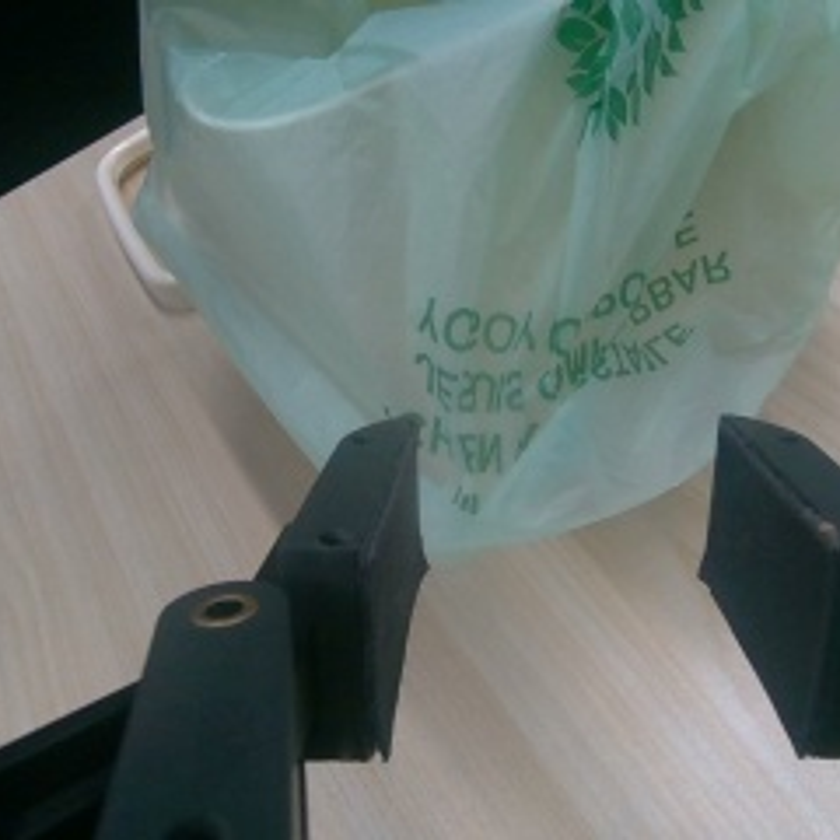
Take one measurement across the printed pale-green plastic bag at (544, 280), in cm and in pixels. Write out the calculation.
True size ≈ 17.4 cm
Edge pixels: (180, 280), (827, 280)
Size in the image = 827 - 180 = 647 px
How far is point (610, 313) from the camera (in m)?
0.165
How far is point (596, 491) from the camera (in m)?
0.162
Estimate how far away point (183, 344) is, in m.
0.337
